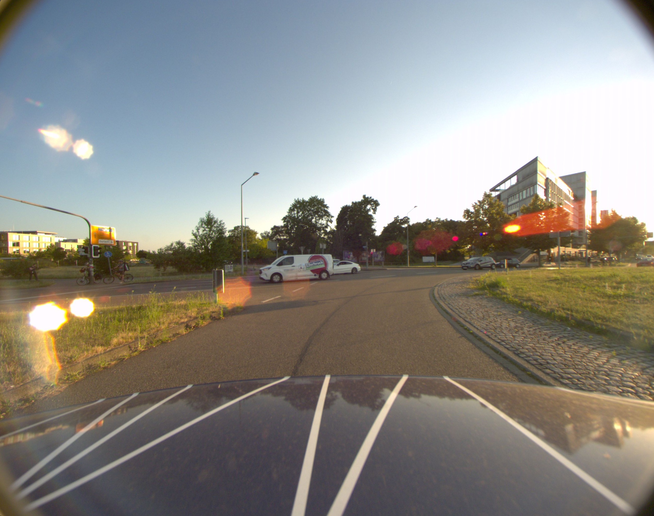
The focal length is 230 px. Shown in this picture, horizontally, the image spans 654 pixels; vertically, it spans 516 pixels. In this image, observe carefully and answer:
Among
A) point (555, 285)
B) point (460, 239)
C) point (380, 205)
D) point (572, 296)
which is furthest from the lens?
point (380, 205)

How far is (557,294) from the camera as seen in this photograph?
773 centimetres

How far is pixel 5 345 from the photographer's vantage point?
4111 mm

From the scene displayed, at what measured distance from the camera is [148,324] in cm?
540

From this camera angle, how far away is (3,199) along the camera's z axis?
43.0ft

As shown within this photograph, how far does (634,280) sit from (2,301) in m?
28.8

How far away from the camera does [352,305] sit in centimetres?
803

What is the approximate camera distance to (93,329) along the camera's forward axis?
16.6 ft

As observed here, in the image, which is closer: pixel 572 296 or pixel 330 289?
pixel 572 296

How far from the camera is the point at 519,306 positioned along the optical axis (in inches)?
246

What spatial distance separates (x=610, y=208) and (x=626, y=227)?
13929 mm

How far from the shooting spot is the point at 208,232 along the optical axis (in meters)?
29.2

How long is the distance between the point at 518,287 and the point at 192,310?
12085mm

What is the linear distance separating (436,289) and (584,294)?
4.73 m

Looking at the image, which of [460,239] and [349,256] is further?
[349,256]

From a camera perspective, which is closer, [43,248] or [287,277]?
[287,277]

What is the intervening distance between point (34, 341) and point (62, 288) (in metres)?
19.2

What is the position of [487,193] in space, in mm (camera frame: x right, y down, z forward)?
(29016, -12219, 41750)

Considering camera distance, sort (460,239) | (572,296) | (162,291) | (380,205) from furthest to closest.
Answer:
(380,205)
(460,239)
(162,291)
(572,296)

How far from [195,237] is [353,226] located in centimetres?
3249

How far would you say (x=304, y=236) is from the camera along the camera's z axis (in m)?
72.5

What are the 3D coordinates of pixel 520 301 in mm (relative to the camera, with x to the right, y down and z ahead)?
(5769, 1240, 6899)

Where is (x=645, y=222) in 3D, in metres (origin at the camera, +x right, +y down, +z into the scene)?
(73.65, -8.84, 53.40)
